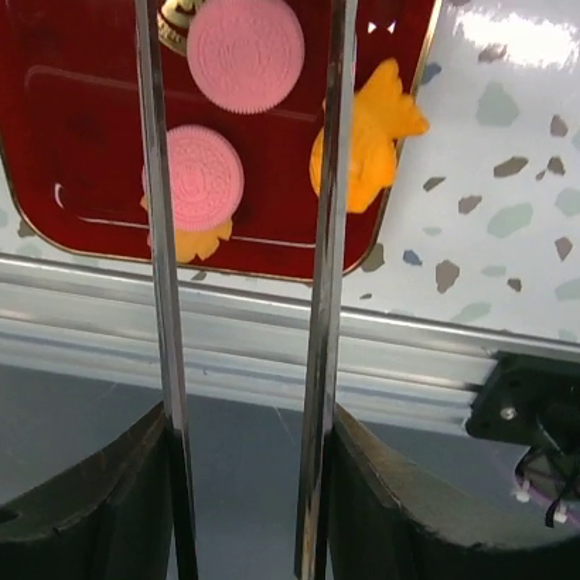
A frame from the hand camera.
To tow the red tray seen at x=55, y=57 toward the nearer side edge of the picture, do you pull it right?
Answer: no
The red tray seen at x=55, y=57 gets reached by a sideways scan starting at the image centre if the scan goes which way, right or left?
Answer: left
